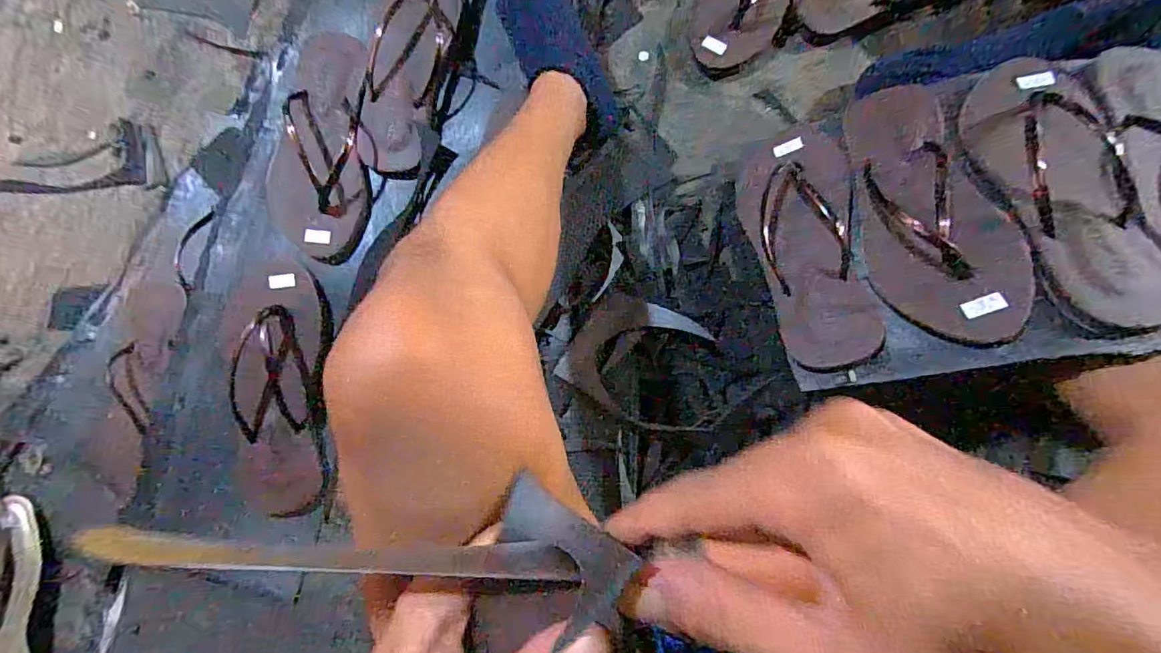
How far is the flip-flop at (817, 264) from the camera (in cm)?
44.0
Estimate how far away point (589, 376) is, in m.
0.471
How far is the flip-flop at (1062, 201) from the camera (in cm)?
36.4
